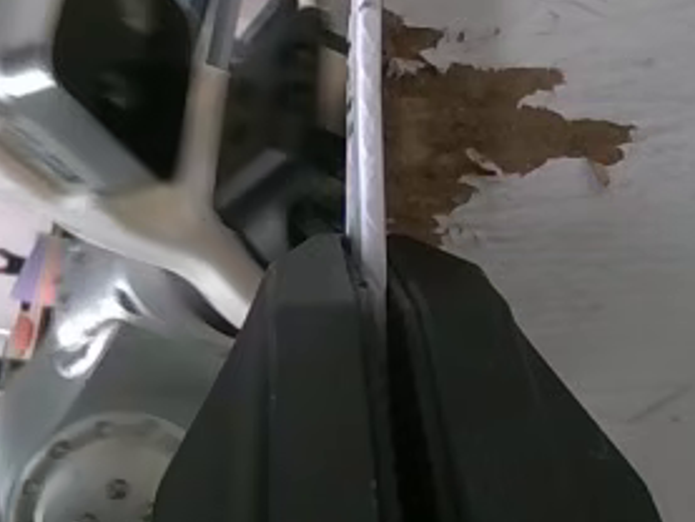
### Estimate how far from the lens point (686, 345) is. [centimetres] Round it. Don't use digits.
eleven centimetres

### Compare point (691, 347) with point (505, 405): which one is closer to the camera?
point (505, 405)

### Is point (412, 227) more in the foreground than point (244, 372)?
nope

### camera to point (603, 171) distance pls
[centimetres] Round it. Don't use digits.
eleven centimetres

### Estimate the true distance between point (505, 405) and point (437, 508). [centimetres] Round it. Don't use digits.
one centimetre

### distance from camera to point (437, 508), in centimetres? Round it. Don't use digits.
seven centimetres

### What is the direct line distance between point (691, 347) and point (603, 171), in centimetres? Round it. Don't use digits.
two centimetres

